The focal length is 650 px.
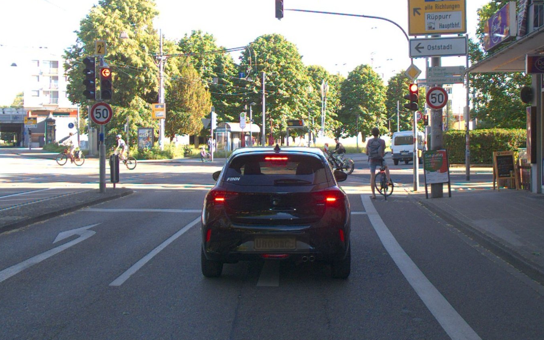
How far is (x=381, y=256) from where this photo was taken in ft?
28.9

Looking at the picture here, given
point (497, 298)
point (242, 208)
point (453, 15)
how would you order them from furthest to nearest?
1. point (453, 15)
2. point (242, 208)
3. point (497, 298)

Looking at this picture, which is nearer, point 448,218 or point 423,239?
point 423,239

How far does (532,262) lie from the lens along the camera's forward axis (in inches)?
305

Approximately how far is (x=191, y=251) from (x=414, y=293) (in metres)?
3.50

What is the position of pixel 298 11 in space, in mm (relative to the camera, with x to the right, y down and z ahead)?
(844, -4830, 20666)

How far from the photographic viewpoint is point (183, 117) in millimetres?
62439

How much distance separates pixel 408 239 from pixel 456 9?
29.8 ft

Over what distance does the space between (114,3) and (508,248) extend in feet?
182

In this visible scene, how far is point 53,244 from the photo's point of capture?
32.2 feet

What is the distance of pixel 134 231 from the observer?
11197 mm

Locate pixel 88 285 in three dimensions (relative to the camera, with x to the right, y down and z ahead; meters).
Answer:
(-1.93, 1.16, 7.00)

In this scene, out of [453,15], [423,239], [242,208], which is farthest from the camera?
[453,15]

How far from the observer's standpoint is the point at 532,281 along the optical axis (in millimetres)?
7259

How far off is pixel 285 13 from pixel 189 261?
1377 centimetres

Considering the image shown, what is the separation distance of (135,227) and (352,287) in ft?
18.9

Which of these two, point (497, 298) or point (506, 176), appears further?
point (506, 176)

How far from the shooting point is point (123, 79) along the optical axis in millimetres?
58545

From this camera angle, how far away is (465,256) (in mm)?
8833

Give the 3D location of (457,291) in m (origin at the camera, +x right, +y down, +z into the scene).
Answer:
(1.97, 1.23, 6.89)

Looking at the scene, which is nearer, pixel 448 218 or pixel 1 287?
pixel 1 287

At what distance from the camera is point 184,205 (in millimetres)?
15500

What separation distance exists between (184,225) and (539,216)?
6.46m
